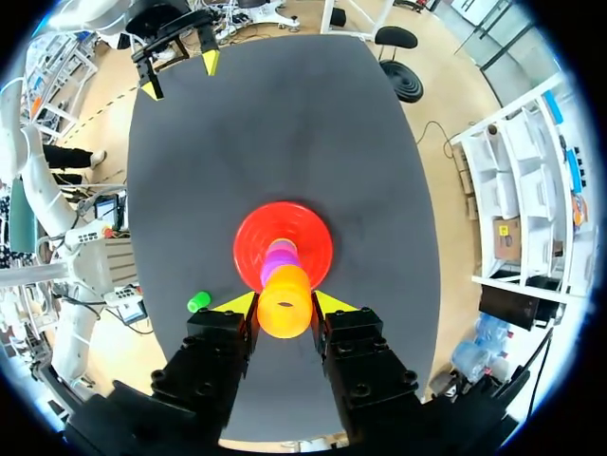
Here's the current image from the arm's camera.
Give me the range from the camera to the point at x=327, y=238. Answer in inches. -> 13.1 inches.
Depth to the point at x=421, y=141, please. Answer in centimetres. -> 106.3 centimetres.
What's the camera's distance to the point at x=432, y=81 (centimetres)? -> 108.6 centimetres.
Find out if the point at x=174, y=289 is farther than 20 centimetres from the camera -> Yes.
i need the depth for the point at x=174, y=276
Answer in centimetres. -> 35.2 centimetres.
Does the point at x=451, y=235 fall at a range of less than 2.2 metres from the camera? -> Yes.
